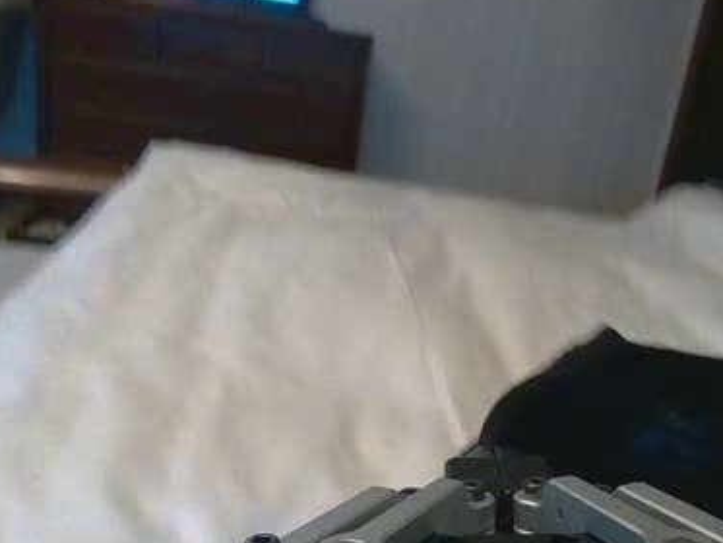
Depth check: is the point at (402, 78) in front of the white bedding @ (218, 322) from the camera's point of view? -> No.
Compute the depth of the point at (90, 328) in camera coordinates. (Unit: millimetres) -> About 725 millimetres from the camera.
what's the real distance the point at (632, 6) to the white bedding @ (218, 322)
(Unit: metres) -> I'd say 3.175 metres.
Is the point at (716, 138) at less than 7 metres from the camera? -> Yes.
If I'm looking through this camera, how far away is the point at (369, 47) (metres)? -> It's about 2.855 metres away.
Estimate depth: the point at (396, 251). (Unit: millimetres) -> Approximately 1045 millimetres.
